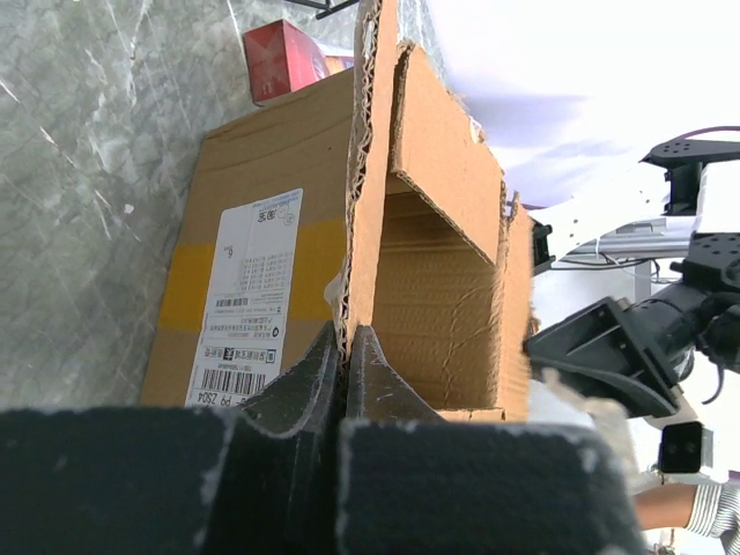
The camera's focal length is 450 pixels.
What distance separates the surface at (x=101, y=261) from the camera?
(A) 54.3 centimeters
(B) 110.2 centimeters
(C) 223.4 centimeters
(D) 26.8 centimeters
(D) 26.8 centimeters
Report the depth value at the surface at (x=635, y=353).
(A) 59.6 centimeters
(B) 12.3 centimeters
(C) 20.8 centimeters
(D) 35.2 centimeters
(D) 35.2 centimeters
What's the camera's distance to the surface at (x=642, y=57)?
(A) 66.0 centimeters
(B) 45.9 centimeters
(A) 66.0 centimeters
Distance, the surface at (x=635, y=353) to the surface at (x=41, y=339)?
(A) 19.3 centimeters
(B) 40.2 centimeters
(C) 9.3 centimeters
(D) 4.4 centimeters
(B) 40.2 centimeters
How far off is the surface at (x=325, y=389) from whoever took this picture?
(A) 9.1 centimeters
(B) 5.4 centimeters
(A) 9.1 centimeters
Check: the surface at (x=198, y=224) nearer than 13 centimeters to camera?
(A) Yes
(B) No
(B) No
